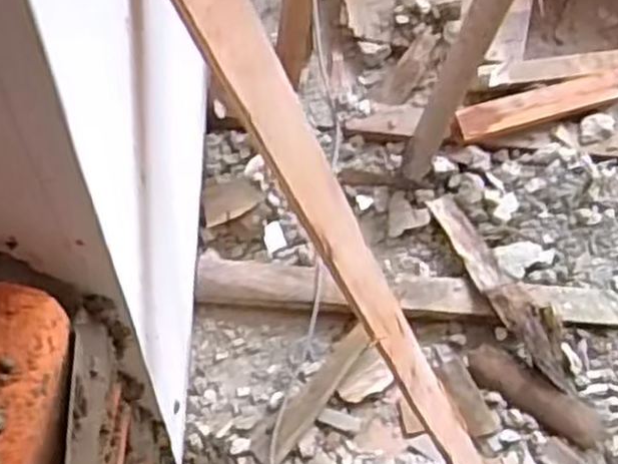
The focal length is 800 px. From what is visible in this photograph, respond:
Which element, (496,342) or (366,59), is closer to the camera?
(496,342)

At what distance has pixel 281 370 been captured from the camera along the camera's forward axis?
3.923 feet

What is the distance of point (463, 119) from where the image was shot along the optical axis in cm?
132.7

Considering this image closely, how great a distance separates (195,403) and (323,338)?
0.217 m

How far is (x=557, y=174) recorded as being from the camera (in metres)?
1.325

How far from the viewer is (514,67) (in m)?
1.397

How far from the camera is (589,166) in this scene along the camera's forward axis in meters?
1.346

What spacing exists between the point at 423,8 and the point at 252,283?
591mm

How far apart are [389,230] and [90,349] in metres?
0.950

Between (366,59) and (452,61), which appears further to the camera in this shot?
(366,59)

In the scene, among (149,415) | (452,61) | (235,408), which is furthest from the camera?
(235,408)

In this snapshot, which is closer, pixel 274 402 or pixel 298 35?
pixel 274 402

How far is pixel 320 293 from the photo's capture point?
121.5cm

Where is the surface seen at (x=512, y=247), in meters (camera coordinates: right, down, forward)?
(0.322, 0.024, 1.276)

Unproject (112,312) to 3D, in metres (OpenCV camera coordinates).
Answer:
(-0.097, 0.040, 0.390)

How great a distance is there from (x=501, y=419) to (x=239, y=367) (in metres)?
0.398

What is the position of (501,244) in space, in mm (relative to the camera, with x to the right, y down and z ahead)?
(306, 19, 1281)

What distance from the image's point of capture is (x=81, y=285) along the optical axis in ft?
1.223

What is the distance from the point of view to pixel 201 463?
1.117 meters

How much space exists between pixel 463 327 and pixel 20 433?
3.406ft

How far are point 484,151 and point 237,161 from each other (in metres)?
0.411

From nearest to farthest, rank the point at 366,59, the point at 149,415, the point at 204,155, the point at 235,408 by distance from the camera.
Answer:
the point at 149,415
the point at 235,408
the point at 204,155
the point at 366,59

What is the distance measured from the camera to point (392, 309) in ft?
2.432
